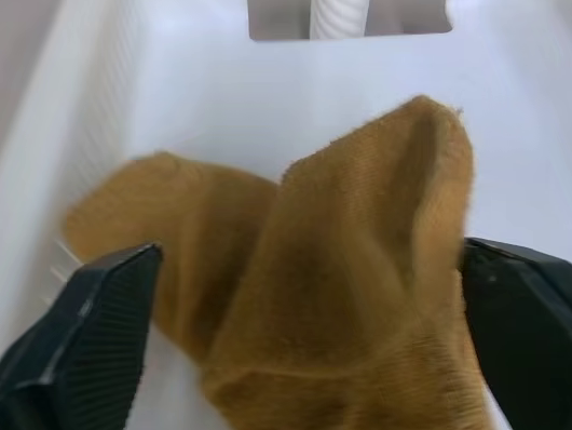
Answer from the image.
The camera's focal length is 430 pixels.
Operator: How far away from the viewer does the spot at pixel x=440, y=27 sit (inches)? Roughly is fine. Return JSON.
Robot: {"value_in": 11}
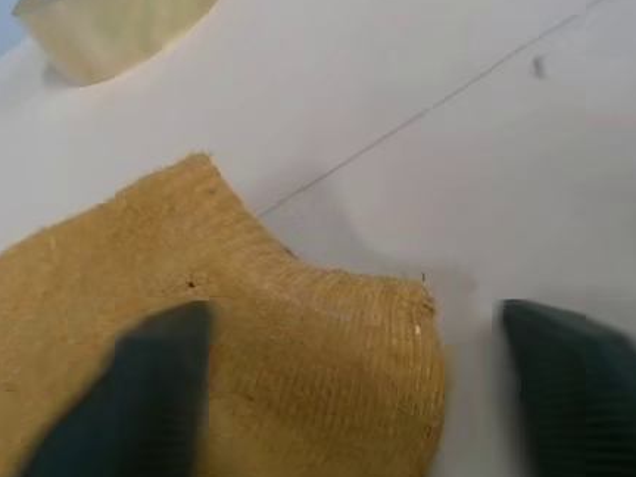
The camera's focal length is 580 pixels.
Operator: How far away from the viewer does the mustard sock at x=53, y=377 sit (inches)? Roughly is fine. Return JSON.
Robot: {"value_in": 4}
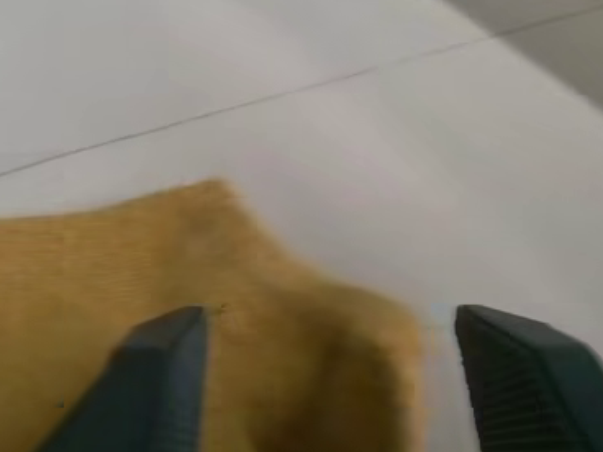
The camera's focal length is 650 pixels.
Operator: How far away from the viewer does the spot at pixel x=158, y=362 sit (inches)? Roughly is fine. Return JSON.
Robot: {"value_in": 3}
